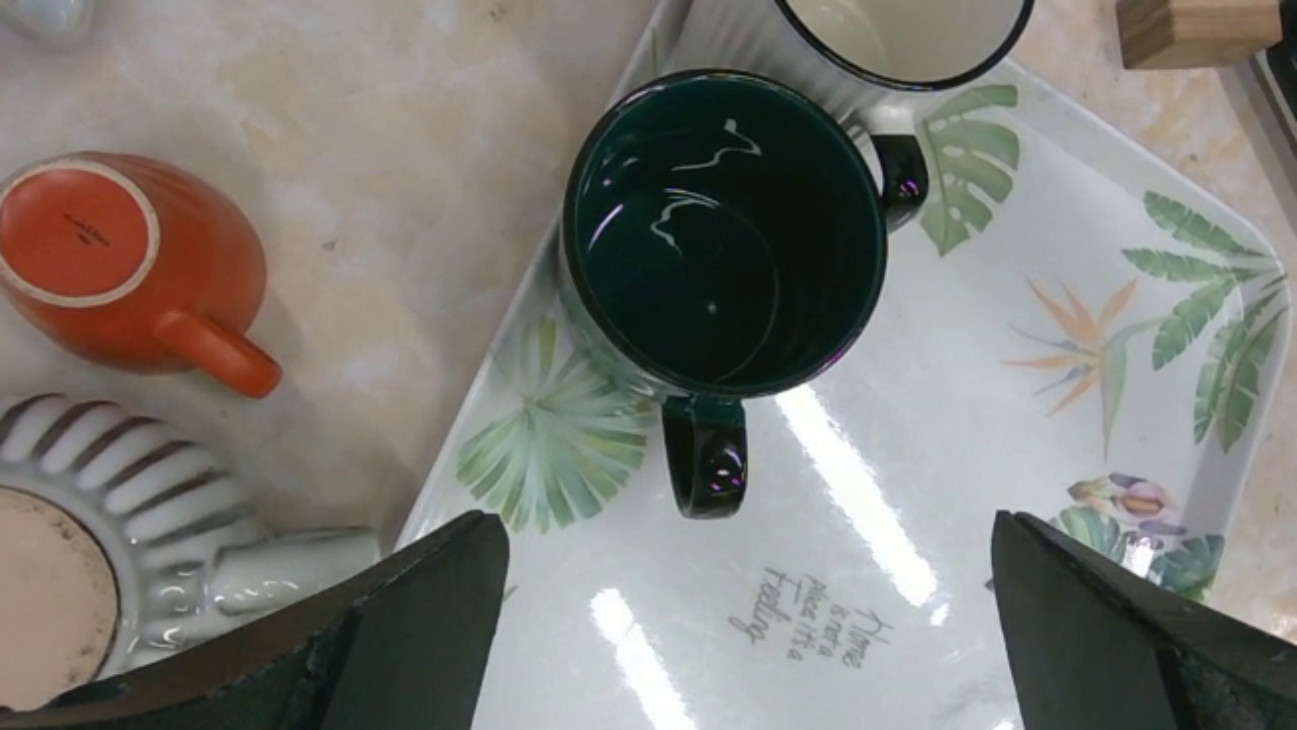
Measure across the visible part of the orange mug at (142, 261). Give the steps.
Physical size ≈ 5.8 cm
Endpoints: (119, 365), (164, 164)
Apparent size = √((164 − 119)² + (365 − 164)²) = 206 px
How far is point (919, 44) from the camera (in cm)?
27.9
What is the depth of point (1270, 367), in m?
0.382
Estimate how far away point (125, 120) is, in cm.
26.6
